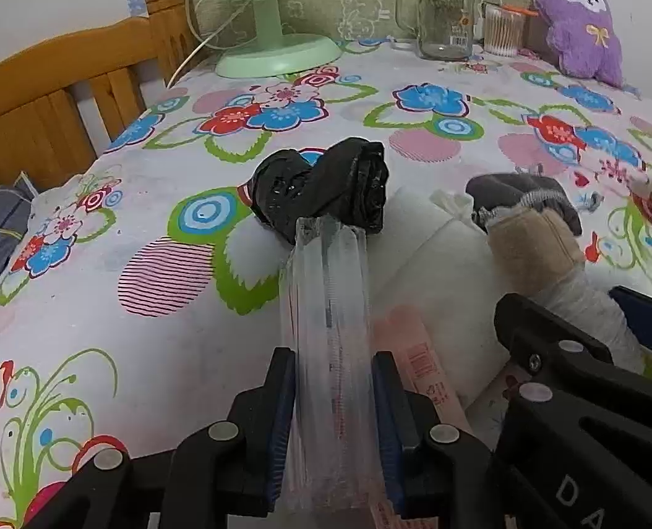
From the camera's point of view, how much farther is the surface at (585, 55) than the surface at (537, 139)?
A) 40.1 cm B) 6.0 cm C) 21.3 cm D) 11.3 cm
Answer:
D
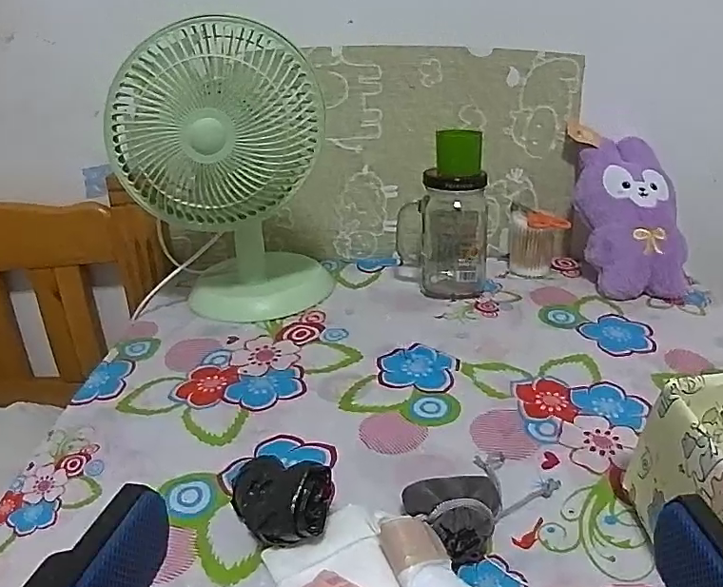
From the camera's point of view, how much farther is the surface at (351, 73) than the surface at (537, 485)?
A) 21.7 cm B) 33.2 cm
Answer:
B
